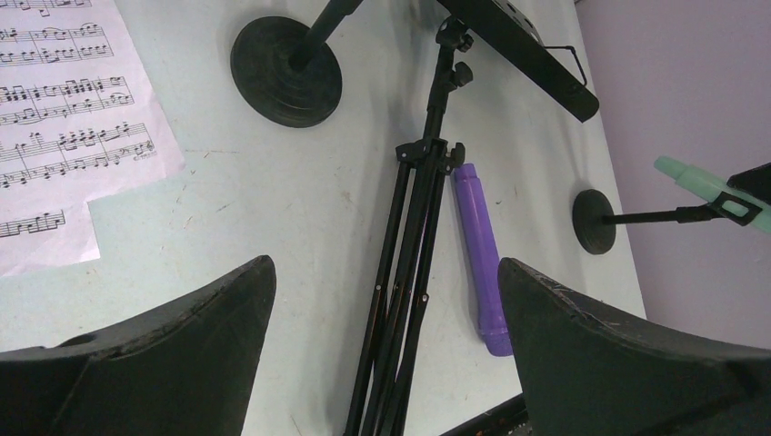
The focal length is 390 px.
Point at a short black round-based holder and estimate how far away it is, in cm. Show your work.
Position in the image: (287, 76)
Endpoints: (261, 113), (310, 34)
Apparent size = sqrt((310 - 261)^2 + (113 - 34)^2) = 93 px
True size: about 8.4 cm
Depth = focal length * true size / apparent size = 390 * 8.4 / 93 = 35.2 cm
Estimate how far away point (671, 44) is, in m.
0.71
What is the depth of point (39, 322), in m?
0.25
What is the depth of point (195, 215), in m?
0.32
